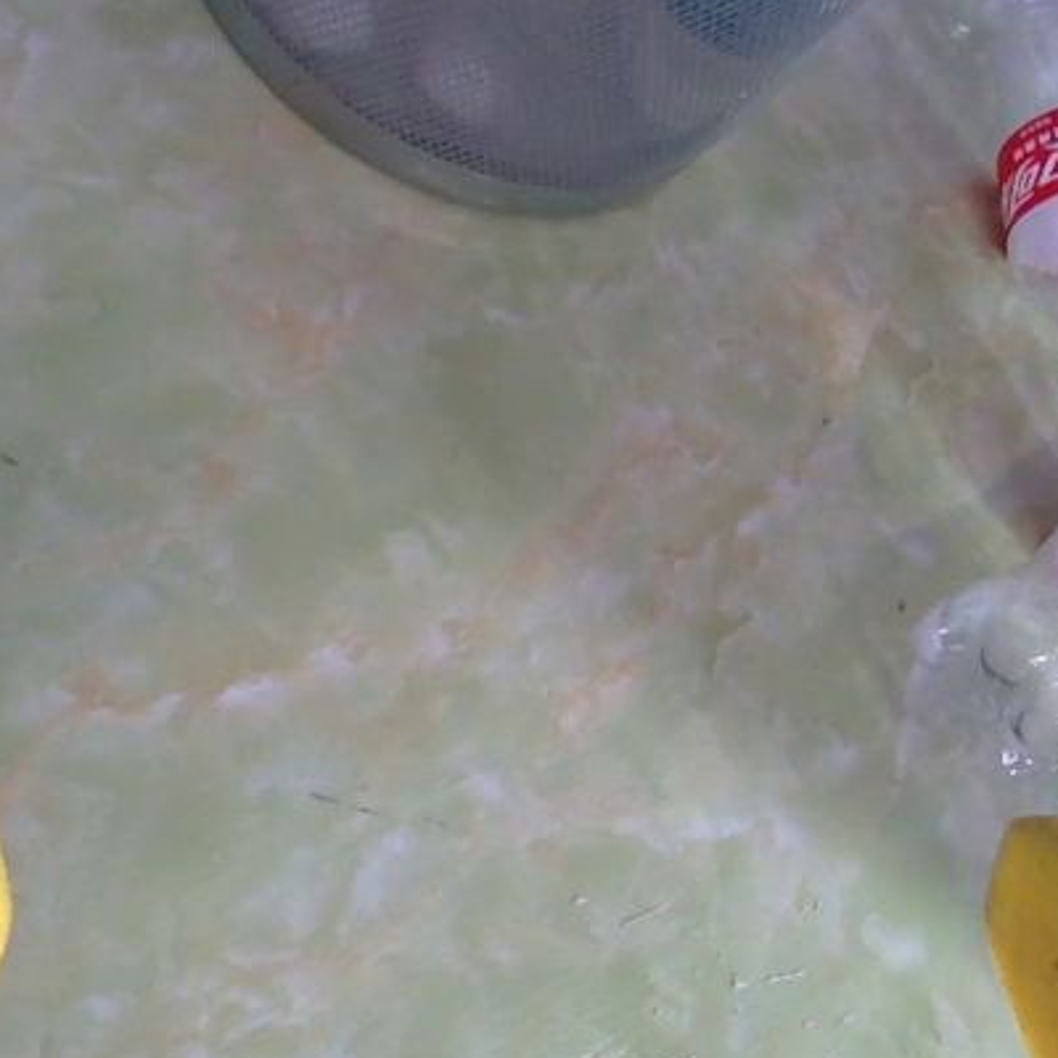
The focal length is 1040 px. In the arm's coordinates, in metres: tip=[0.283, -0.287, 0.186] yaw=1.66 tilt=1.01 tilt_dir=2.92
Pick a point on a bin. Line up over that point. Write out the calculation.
Bin: pixel (525, 17)
Where the gripper would land: (169, 888)
Offset right in the image ≈ 0.051 m
Offset up in the image ≈ 0.221 m
Image right, in the arm's axes = (cos(yaw), sin(yaw)) = (cos(1.66), sin(1.66)) = (-0.089, 0.996)
Image up, in the arm's axes = (-sin(yaw), cos(yaw)) = (-0.996, -0.089)
Move = offset right · image right + offset up · image up = 0.051 · (-0.089, 0.996) + 0.221 · (-0.996, -0.089) = (-0.225, 0.031) m
Goal = tip + move = (0.283, -0.287) + (-0.225, 0.031) = (0.058, -0.256) m
Distance to move = √((-0.225)² + 0.031²) = 0.227 m
Lined up already (within 0.02 m)? 0.227 ≥ 0.02, so no
